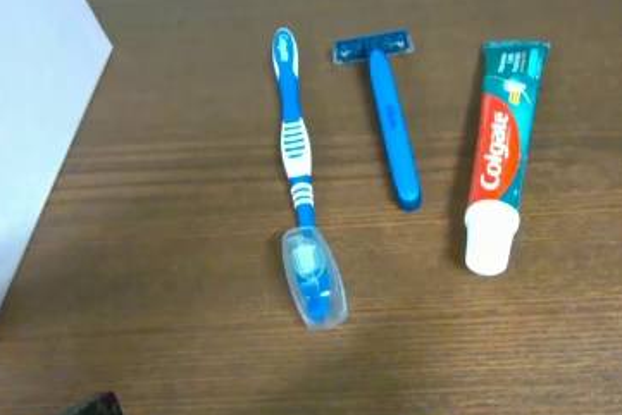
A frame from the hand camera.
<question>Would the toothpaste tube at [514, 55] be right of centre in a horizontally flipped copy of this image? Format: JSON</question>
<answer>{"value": "no"}</answer>
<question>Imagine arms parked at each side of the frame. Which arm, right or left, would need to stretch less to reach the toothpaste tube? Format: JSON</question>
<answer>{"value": "right"}</answer>
